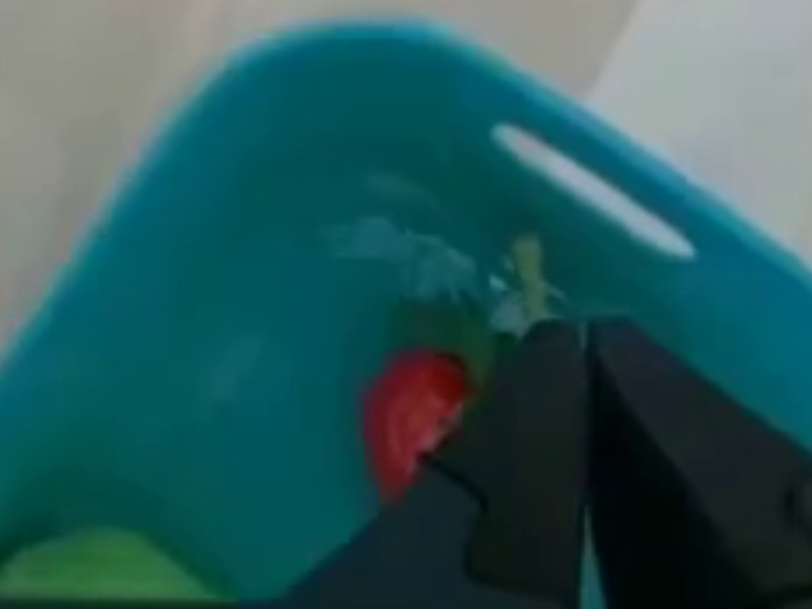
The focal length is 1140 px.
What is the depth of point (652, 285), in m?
0.177
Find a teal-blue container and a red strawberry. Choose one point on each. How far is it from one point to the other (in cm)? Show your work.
Teal-blue container: pixel (162, 421), depth ≈ 18.6 cm
Red strawberry: pixel (418, 393), depth ≈ 18.2 cm
Difference across the image ≈ 4.3 cm
Depth difference = 18.6 - 18.2 = 0.4 cm
Straight-line distance = sqrt(difference across the image^2 + depth difference^2) = sqrt(4.3^2 + 0.4^2) = 4.3 cm
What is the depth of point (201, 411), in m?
0.188
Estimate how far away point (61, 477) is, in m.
0.182
